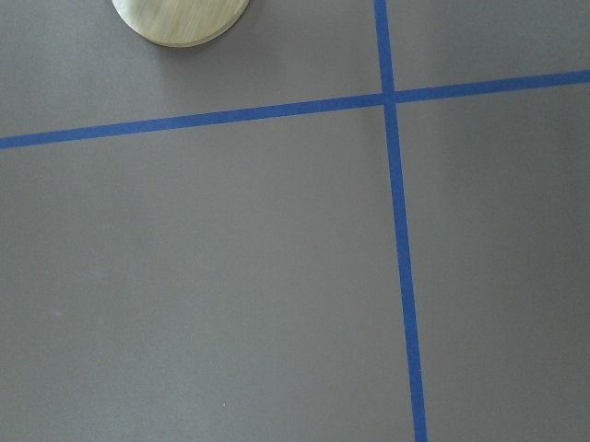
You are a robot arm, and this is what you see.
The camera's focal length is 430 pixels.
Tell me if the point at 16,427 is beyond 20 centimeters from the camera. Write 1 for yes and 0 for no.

1

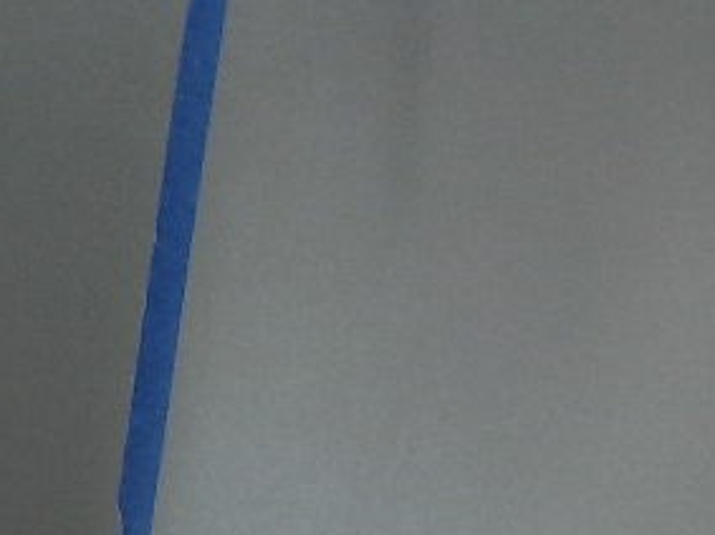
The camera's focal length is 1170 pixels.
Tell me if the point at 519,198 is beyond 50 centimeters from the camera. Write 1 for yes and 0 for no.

0

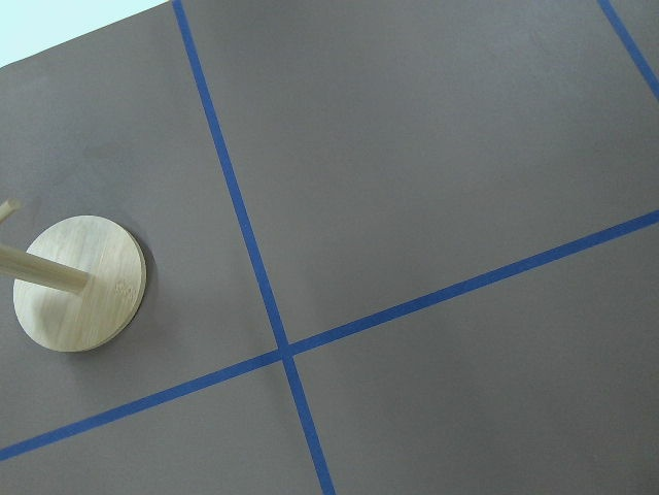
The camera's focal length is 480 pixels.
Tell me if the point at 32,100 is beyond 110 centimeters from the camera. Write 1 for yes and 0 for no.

0

